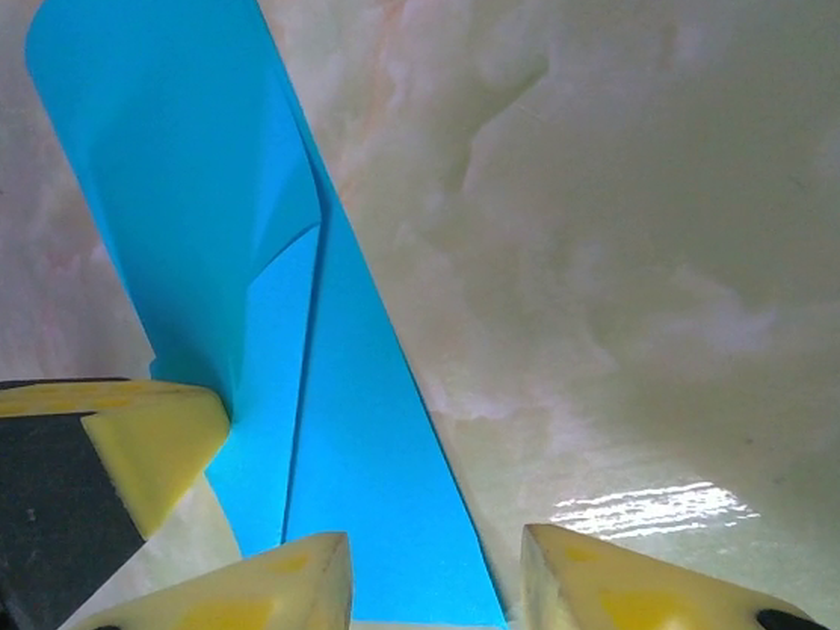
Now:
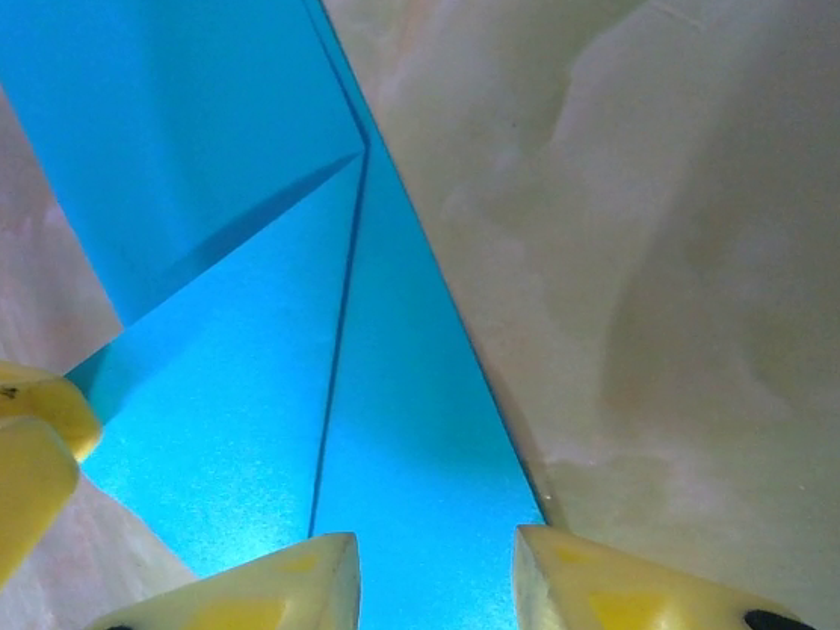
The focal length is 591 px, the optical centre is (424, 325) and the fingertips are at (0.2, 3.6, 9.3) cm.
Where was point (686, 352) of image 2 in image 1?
[553, 328]
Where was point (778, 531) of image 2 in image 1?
[623, 452]
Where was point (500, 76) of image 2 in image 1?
[430, 146]
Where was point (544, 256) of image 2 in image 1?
[463, 265]
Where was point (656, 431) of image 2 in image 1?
[539, 386]
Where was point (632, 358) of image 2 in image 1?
[520, 335]
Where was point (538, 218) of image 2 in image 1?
[458, 239]
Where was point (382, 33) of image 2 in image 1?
[354, 119]
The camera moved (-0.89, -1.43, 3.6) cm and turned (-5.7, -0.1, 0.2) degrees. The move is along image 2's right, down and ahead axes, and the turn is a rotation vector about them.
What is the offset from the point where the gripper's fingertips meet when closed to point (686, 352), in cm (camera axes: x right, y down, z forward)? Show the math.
Match in image 1: (553, 328)
Lens distortion: small
With the camera's turn undone = (553, 328) rotated by (5.7, 0.1, -0.2) degrees = (555, 269)
Disparity in x = 555 − 686 = -131 px
Pixels from centre = 555 − 424 = 131 px
Depth = (focal length × move right − pixels from centre × move ahead) / disparity = (591 × (-0.89) − 131 × 3.6) / (-131) = (-525.99 − 471.6) / (-131) = -997.59 / (-131) = 7.6 cm
Right of the camera = (x − centre x) × depth / focal length = (686 − 424) × 7.6 / 591 = 3.4 cm
Down from the camera = (y − centre y) × depth / focal length = (352 − 325) × 7.6 / 591 = 0.3 cm
From the fingertips = (right, down, depth) − fingertips = (3.4, 0.3, 7.6) − (0.2, 3.6, 9.3) = (3.2, -3.3, -1.7) cm
Between the fingers? no
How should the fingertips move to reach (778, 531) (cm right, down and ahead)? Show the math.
Match in image 1: (623, 452)
Lens distortion: small
With the camera's turn undone = (623, 452) rotated by (5.7, 0.1, -0.2) degrees = (621, 391)
Disparity in x = 621 − 778 = -157 px
Pixels from centre = 621 − 424 = 197 px
Depth = (focal length × move right − pixels from centre × move ahead) / disparity = (591 × (-0.89) − 197 × 3.6) / (-157) = (-525.99 − 709.2) / (-157) = -1235.19 / (-157) = 7.9 cm
Right of the camera = (x − centre x) × depth / focal length = (778 − 424) × 7.9 / 591 = 4.7 cm
Down from the camera = (y − centre y) × depth / focal length = (531 − 325) × 7.9 / 591 = 2.8 cm
From the fingertips = (right, down, depth) − fingertips = (4.7, 2.8, 7.9) − (0.2, 3.6, 9.3) = (4.5, -0.8, -1.4) cm
Between the fingers? maybe
